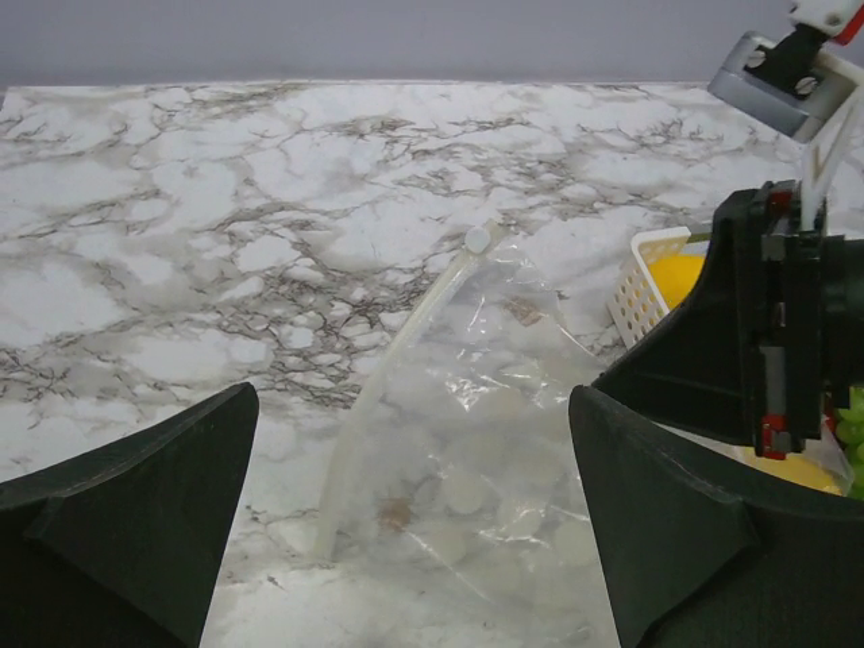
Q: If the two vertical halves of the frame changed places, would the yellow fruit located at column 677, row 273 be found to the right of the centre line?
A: No
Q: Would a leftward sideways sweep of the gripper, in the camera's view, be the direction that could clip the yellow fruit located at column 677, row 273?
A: No
